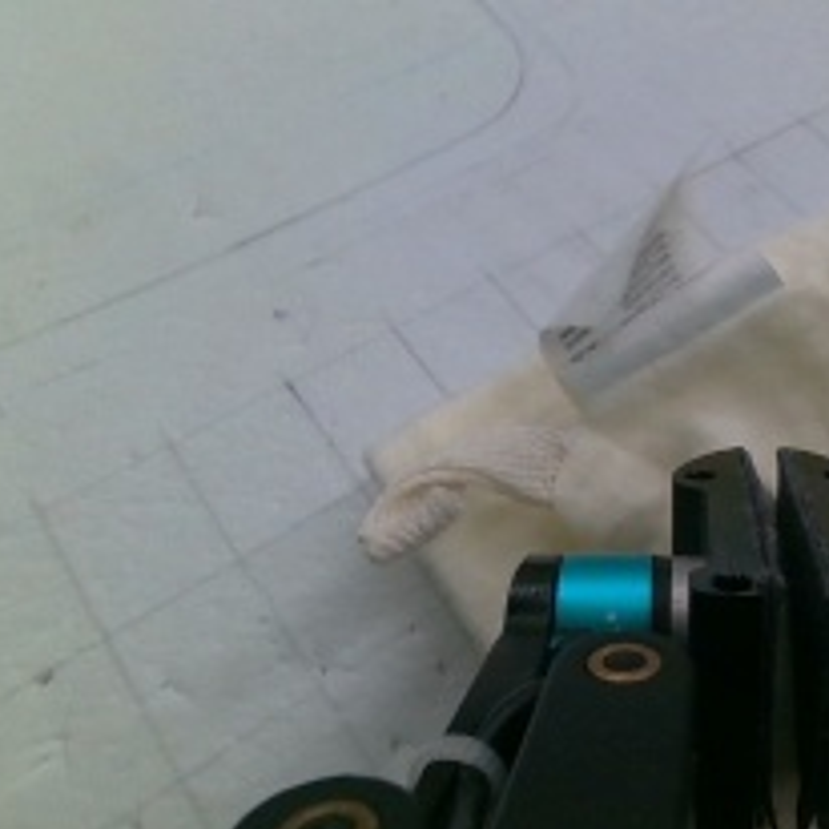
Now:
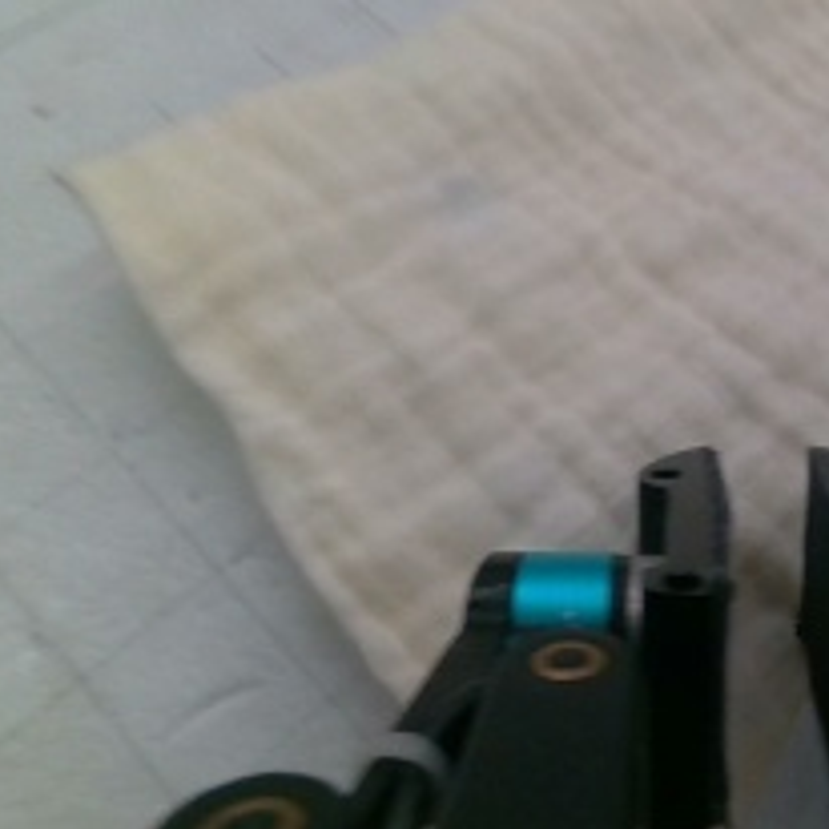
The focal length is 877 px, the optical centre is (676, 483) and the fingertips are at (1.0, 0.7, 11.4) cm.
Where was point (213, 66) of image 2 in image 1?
[442, 285]
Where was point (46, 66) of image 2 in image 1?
[287, 264]
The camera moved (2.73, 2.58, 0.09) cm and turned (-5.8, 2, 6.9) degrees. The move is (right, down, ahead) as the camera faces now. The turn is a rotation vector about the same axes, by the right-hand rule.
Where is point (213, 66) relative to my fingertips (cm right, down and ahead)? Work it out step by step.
Same point in image 1: (442, 285)
Lens distortion: small
With the camera's turn undone = (442, 285) rotated by (5.8, -2, -6.9) degrees = (374, 220)
Shift in x = 374 - 213 = 161 px
Pixels from centre = 374 - 676 = -302 px
Depth = (focal length × move right - pixels from centre × move ahead) / shift = (877 × 2.73 - (-302) × 0.09) / 161 = (2394.21 - (-27.18)) / 161 = 2421.39 / 161 = 15.0 cm
Right of the camera = (x - centre x) × depth / focal length = (213 - 676) × 15.0 / 877 = -7.9 cm
Down from the camera = (y - centre y) × depth / focal length = (66 - 483) × 15.0 / 877 = -7.1 cm
From the fingertips = (right, down, depth) - fingertips = (-7.9, -7.1, 15.0) - (1.0, 0.7, 11.4) = (-8.9, -7.8, 3.6) cm
Between the fingers? no
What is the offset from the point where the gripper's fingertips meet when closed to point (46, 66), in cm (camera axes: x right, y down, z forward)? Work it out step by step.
Same point in image 1: (287, 264)
Lens distortion: small
With the camera's turn undone = (287, 264) rotated by (5.8, -2, -6.9) degrees = (208, 216)
Shift in x = 208 - 46 = 162 px
Pixels from centre = 208 - 676 = -468 px
Depth = (focal length × move right - pixels from centre × move ahead) / shift = (877 × 2.73 - (-468) × 0.09) / 162 = (2394.21 - (-42.12)) / 162 = 2436.33 / 162 = 15.0 cm
Right of the camera = (x - centre x) × depth / focal length = (46 - 676) × 15.0 / 877 = -10.8 cm
Down from the camera = (y - centre y) × depth / focal length = (66 - 483) × 15.0 / 877 = -7.1 cm
From the fingertips = (right, down, depth) - fingertips = (-10.8, -7.1, 15.0) - (1.0, 0.7, 11.4) = (-11.8, -7.8, 3.6) cm
Between the fingers? no
